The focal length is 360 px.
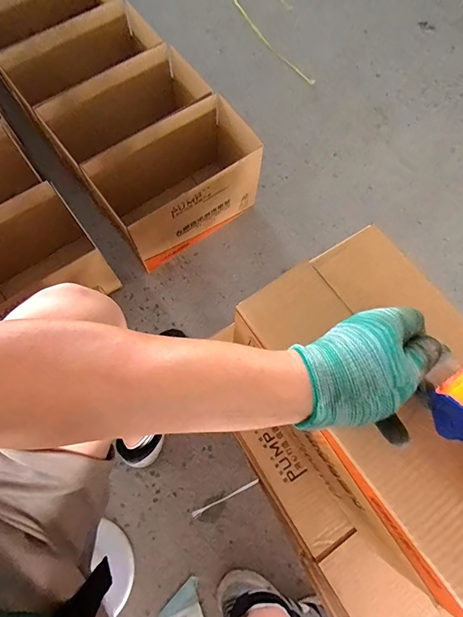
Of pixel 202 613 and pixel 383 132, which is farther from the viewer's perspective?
pixel 383 132

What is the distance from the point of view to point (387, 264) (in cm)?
36.4

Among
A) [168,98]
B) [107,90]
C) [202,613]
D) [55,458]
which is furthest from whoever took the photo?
[168,98]

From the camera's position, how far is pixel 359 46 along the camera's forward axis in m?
1.12

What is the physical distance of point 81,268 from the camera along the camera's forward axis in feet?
2.20

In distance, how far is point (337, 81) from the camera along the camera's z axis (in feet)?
3.60

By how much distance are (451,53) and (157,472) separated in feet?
4.99

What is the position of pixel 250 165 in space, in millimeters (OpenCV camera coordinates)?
(41, -309, 769)

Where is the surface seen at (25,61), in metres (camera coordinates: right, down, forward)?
(-0.484, -0.580, 0.835)

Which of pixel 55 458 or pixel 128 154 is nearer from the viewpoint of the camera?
pixel 55 458

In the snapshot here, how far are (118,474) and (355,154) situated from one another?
3.339ft

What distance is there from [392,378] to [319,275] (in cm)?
14.8

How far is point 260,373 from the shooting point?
23.6 cm

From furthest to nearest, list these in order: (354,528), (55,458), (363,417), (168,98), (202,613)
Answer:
(168,98)
(202,613)
(354,528)
(55,458)
(363,417)

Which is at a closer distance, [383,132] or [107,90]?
[107,90]

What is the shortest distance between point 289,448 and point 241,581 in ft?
1.18

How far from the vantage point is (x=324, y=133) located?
1.04m

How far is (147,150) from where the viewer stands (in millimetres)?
781

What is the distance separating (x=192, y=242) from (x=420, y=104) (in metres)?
0.84

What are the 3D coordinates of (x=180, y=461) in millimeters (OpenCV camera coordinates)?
(-110, 329, 767)

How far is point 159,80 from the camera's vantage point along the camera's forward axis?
0.92 m

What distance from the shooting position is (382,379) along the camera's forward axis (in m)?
0.23

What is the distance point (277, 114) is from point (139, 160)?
0.51 meters
